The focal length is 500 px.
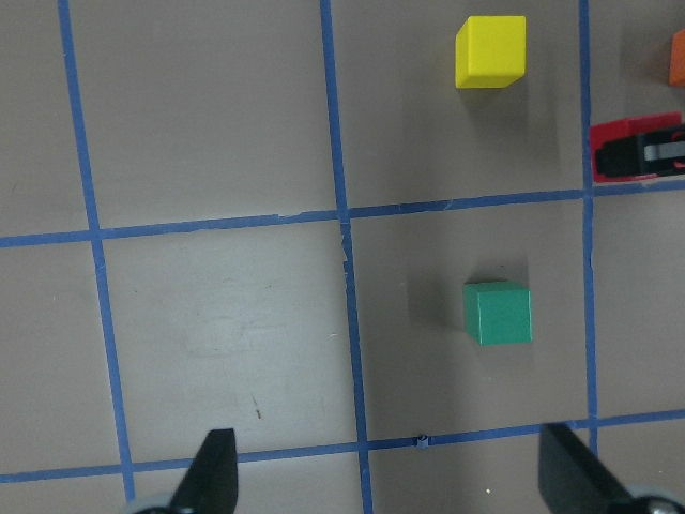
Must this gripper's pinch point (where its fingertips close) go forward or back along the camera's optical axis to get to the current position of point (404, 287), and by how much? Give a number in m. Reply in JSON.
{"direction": "forward", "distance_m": 0.331}

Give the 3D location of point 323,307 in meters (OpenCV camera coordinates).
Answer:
(-0.023, 0.051, 0.492)

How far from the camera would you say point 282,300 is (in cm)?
48.9

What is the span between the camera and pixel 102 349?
19.25 inches

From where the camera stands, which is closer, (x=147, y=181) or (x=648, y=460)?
(x=147, y=181)

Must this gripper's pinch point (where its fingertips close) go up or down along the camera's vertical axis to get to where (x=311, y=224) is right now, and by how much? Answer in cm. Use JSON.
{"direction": "up", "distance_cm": 8.9}

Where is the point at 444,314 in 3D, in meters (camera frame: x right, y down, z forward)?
(0.098, 0.058, 0.496)

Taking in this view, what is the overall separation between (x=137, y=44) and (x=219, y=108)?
0.308 ft

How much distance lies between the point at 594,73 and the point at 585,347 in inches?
10.65

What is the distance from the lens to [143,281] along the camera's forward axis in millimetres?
483

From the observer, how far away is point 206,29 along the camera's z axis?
18.01 inches

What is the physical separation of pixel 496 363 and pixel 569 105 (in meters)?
0.264

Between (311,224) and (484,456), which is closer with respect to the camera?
(311,224)

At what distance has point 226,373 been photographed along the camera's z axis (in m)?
0.496

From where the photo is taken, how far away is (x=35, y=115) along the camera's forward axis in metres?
0.461

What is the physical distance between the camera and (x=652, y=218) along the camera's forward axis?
492 mm

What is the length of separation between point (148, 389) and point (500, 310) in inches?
13.81

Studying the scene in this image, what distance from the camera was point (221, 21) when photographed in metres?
0.457

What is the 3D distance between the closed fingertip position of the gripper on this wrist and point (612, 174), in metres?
0.329

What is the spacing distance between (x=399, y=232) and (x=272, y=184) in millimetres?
132

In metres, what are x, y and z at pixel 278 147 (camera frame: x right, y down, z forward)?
(-0.065, -0.104, 0.472)

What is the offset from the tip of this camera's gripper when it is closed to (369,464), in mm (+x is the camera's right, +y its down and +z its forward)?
(11, 157, 351)

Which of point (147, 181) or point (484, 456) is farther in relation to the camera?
point (484, 456)

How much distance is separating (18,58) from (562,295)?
1.860ft

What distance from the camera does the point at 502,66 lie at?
1.388ft
